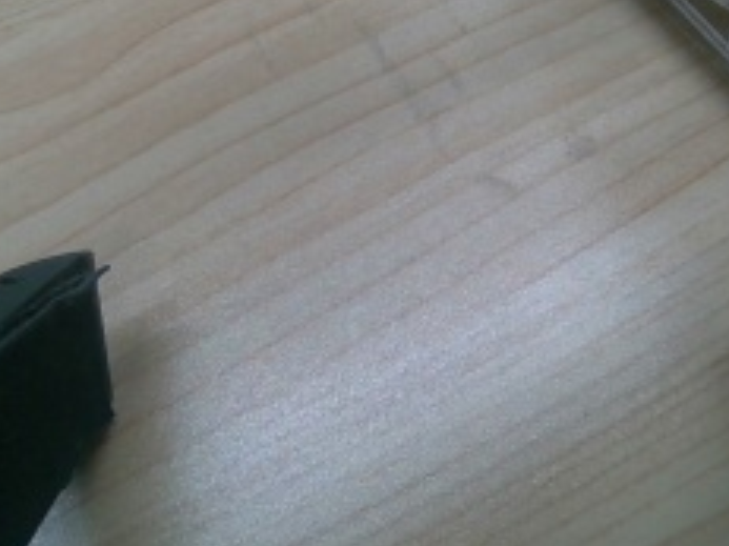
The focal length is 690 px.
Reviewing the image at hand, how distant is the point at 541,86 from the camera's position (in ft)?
0.406

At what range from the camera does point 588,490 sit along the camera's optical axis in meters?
0.100

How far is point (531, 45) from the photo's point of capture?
127 millimetres

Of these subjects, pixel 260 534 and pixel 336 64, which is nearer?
pixel 260 534

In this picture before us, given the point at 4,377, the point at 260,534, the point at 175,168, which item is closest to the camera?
the point at 4,377

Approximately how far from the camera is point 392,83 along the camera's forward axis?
12.4cm

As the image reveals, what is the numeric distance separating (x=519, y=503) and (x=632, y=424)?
0.069 ft

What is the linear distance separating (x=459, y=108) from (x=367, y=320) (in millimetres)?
43

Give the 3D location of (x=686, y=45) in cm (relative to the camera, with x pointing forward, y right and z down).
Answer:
(12.7, 6.1, -4.3)

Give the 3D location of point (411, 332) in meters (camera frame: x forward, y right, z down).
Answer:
(0.108, 0.007, 0.009)

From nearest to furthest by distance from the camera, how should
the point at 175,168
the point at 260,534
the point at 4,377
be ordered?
the point at 4,377
the point at 260,534
the point at 175,168

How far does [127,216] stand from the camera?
0.115 m

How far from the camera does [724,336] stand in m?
0.108

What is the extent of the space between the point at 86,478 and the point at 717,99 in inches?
4.86

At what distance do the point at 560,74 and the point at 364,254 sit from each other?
5.1 centimetres

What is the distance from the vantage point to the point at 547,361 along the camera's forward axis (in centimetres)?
10.7

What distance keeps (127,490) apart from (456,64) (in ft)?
0.297

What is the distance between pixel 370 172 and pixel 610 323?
0.153ft

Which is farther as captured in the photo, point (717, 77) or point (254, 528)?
point (717, 77)

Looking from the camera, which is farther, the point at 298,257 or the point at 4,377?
the point at 298,257

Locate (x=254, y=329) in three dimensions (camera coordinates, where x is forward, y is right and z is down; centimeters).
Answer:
(10.9, -1.7, 0.9)

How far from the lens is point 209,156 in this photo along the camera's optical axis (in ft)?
0.391

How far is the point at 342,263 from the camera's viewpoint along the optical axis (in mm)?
112
